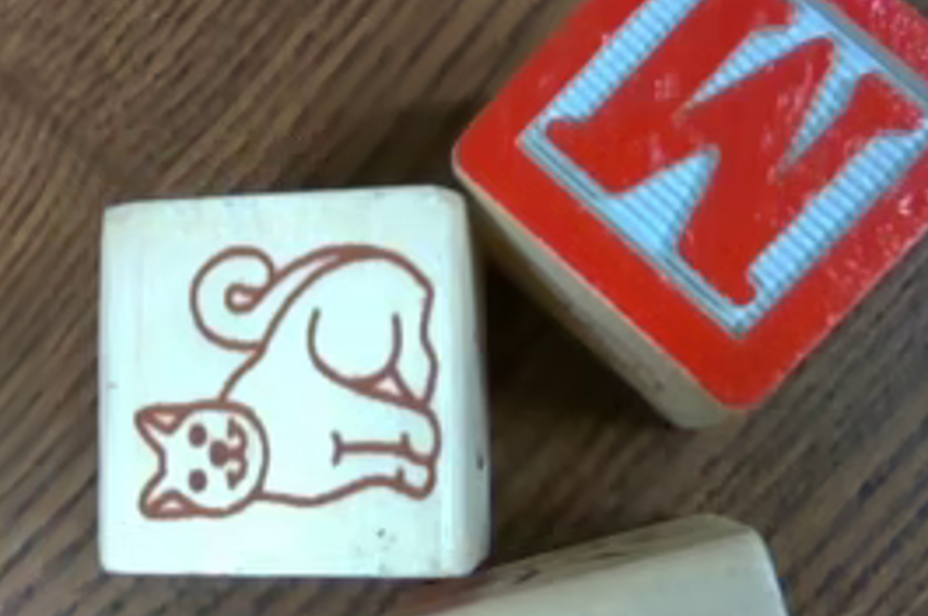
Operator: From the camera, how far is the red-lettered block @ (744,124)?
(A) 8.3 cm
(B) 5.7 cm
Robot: A
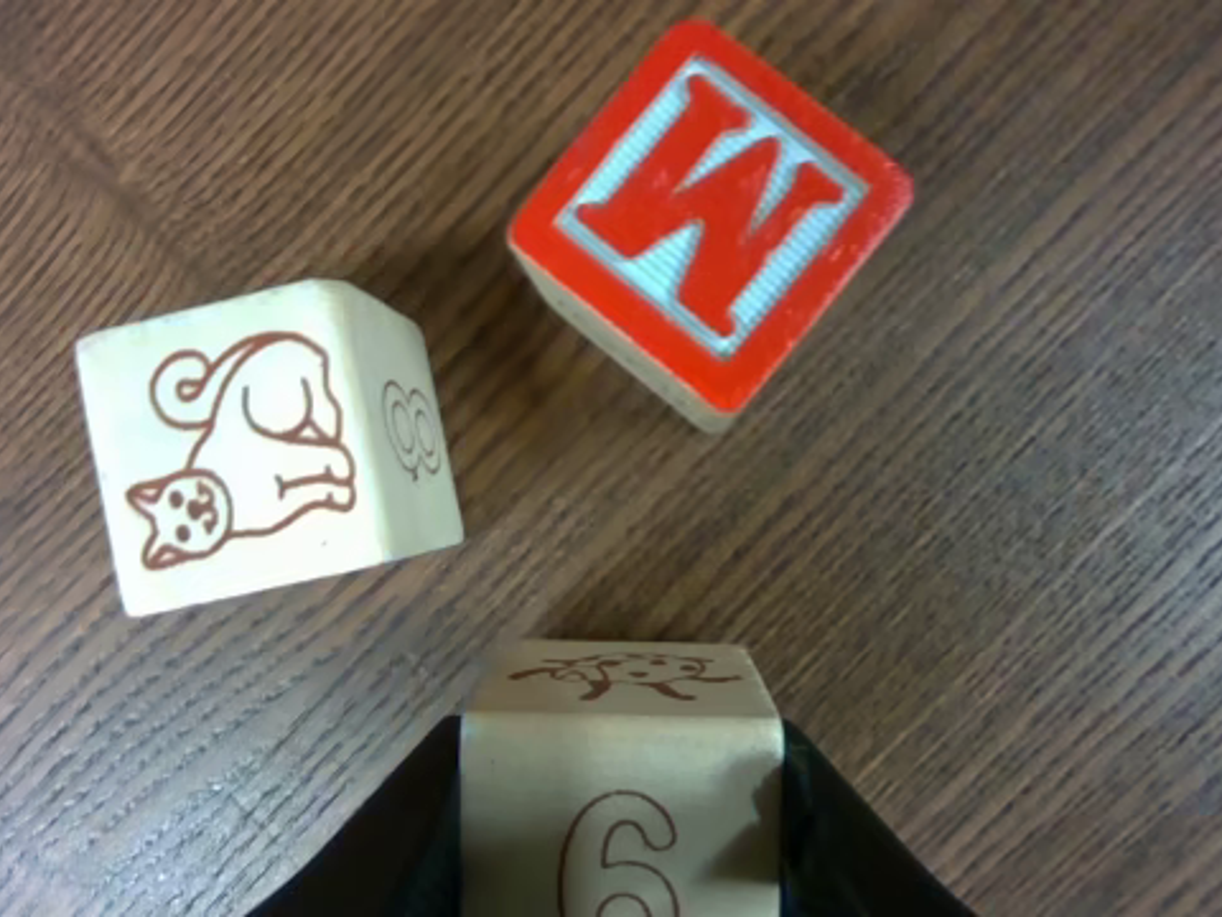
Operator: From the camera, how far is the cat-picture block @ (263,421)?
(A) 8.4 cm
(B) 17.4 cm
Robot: A
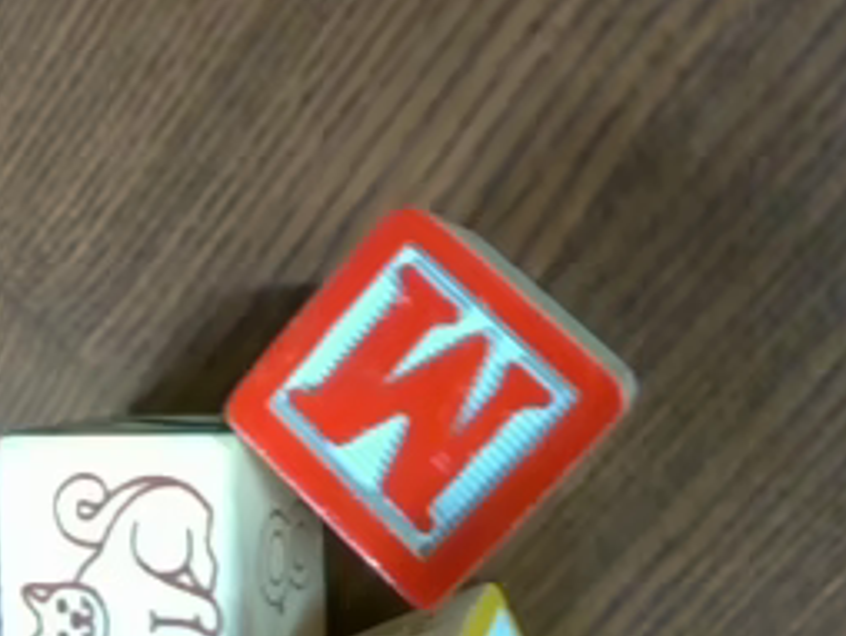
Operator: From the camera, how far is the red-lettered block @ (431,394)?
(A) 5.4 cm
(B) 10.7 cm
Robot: B
